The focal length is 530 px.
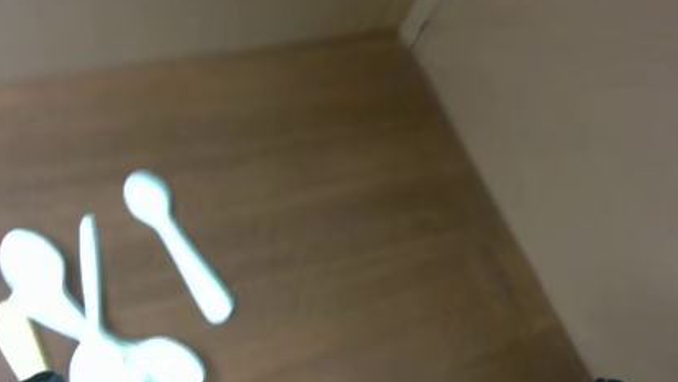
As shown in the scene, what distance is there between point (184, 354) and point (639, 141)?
408 millimetres

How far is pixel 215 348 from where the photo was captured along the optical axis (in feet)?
1.40

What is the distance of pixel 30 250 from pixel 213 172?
0.551 feet

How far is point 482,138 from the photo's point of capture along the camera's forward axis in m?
0.59

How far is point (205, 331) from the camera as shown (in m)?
0.43

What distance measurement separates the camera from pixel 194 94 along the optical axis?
542mm

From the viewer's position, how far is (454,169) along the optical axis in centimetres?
58.7

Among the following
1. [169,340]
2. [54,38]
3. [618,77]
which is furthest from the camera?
[54,38]

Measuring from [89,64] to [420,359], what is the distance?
1.392 ft

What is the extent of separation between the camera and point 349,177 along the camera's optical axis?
54.3 cm

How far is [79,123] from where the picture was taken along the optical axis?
0.49 m

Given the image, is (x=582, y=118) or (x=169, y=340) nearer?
(x=169, y=340)

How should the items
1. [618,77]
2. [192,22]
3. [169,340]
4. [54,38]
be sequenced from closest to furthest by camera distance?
[169,340]
[618,77]
[54,38]
[192,22]

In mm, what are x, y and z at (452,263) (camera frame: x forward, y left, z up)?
(528, -112, -72)

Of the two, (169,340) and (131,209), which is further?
(131,209)

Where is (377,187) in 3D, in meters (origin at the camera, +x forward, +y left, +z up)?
(0.547, -0.039, 0.003)

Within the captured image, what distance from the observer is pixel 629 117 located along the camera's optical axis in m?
0.45

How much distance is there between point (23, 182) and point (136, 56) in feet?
0.56

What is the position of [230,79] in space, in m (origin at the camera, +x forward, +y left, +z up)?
(0.564, 0.116, 0.117)

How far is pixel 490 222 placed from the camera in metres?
0.56

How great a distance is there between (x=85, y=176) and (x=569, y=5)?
457 mm

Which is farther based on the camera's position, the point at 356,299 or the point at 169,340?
the point at 356,299

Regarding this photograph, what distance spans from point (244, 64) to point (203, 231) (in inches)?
8.05
